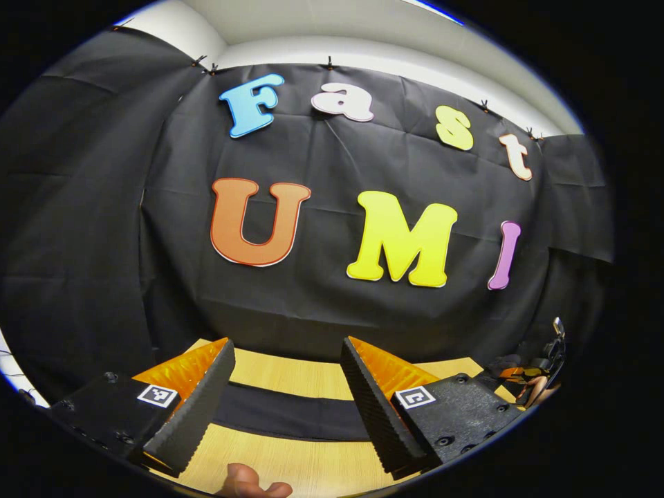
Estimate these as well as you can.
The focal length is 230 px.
The z-distance from the camera to the point at (245, 395) is 37.6 centimeters.
The z-distance from the camera to the point at (435, 124) is 60.4 centimeters.
The z-distance from the camera to the point at (169, 194) is 54.1 centimeters.
